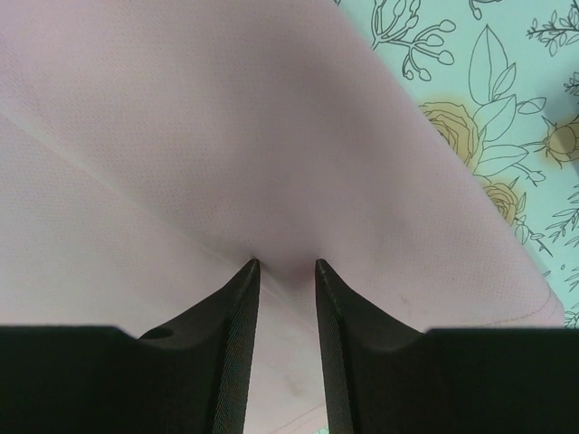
[request] Is pixel <416, 62> or is pixel <546, 205> the farther one from the camera?
[reply] I'd go with pixel <546, 205>.
[request] Camera distance of pixel <555, 77>?
[reply] Looks like 13 centimetres.
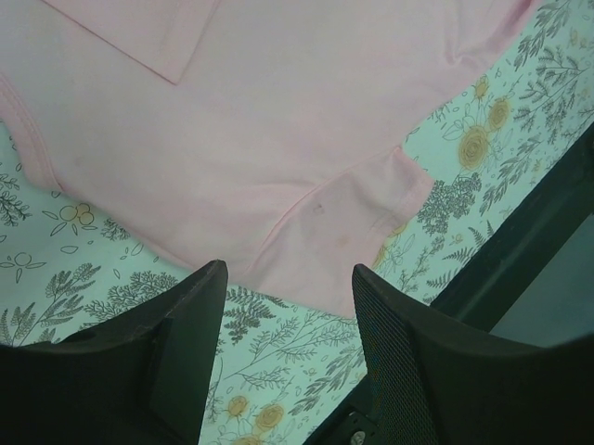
[request] Is pixel <320, 246> or is pixel <103, 286> the farther one from the camera?
[reply] I'd go with pixel <320, 246>.
[request] Camera distance of pixel <240, 316>?
[reply] Looks like 29 centimetres.
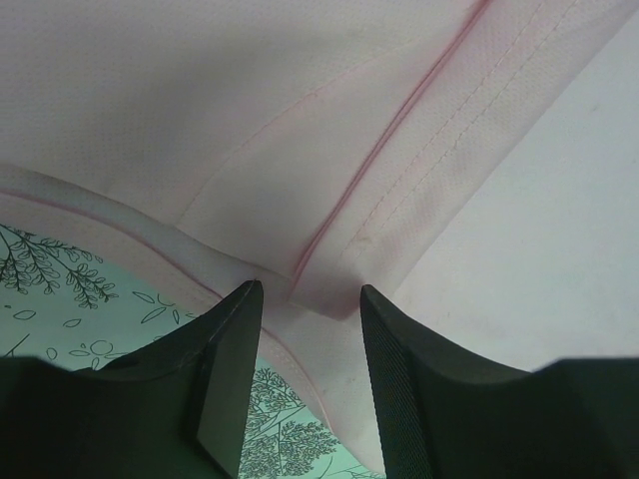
[request] Is pixel <385, 389> or is pixel <260, 314> the farther one from the camera?
[reply] I'd go with pixel <260, 314>.
[request] Camera distance of pixel <406, 182>?
[reply] Looks like 14 centimetres.
